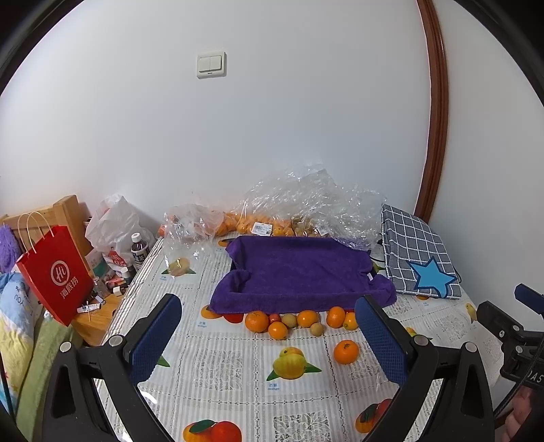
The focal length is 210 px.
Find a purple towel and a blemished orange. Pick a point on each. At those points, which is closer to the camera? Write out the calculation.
Purple towel: pixel (278, 273), depth ≈ 47.4 cm
Blemished orange: pixel (255, 320), depth ≈ 33.8 cm
Compare the depths: 33.8 < 47.4
Closer: blemished orange
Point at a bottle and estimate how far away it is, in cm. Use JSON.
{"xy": [140, 251], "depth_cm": 54.0}
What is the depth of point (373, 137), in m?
0.581
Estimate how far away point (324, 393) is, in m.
0.240
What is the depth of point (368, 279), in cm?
44.3
